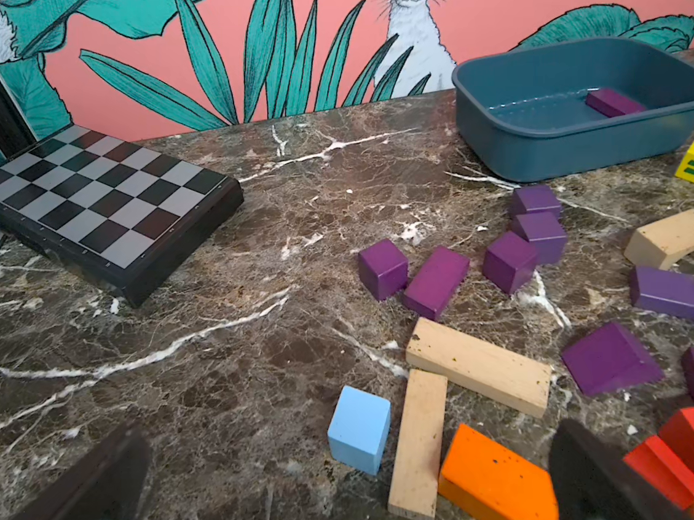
Q: Sideways move to line up with the dark blue storage bin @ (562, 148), please. Report lengths in centimetres. Leave out the unit. Count right as positive.
A: +20.4
Q: Looking down the gripper's axis, how far ahead of the tips is the orange block @ (488, 481) in centimetres? Leave out the unit.
A: 6.5
Q: How much should the hand move in the plane at right angles to the fingers to point right at the orange block @ (488, 481) in centimetres? Leave out the unit. Count right and down as positive.
A: +7.3, +12.1
Q: Is the fingertip distance to the tan block @ (682, 235) shorter than 10 cm? (yes/no)
A: No
Q: what sideways move puts the gripper in line with the light blue cube @ (358, 431) in centimetres? Leave out the unit. Positive means right.
A: +0.7
Q: Project the fingertip-to-light blue cube @ (358, 431) vector onto the approach axis: how long is it in centimetres? Leave out the unit.
A: 8.9
